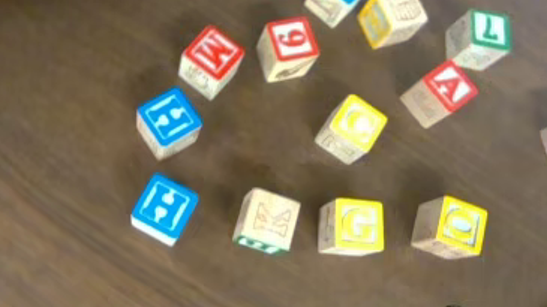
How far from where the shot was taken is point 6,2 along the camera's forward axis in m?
0.321

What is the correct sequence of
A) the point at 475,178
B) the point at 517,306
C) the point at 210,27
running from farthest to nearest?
the point at 475,178 → the point at 517,306 → the point at 210,27

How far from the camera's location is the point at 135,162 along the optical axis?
31.0 centimetres

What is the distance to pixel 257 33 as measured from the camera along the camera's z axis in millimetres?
364

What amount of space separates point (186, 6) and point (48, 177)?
15.9 cm

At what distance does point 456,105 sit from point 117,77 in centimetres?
23.1

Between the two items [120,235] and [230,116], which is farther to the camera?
[230,116]

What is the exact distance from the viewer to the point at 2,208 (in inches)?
10.97

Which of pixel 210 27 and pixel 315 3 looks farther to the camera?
pixel 315 3

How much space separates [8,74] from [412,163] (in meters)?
0.287

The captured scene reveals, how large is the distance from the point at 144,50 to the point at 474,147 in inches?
9.84

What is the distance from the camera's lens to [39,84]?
12.16 inches

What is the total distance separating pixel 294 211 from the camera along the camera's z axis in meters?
0.295

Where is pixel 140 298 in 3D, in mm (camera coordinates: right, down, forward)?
(-81, 88, 285)

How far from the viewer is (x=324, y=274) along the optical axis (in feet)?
1.051

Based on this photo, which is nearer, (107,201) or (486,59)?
(107,201)

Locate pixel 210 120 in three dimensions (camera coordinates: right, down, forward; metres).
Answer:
(-0.044, -0.022, 0.332)

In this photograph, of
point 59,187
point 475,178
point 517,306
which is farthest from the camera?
point 475,178

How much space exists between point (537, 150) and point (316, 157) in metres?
0.174

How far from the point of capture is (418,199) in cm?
35.5

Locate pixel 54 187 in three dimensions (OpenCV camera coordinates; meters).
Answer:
(-0.138, 0.022, 0.291)

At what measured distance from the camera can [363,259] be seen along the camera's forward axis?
0.331 meters
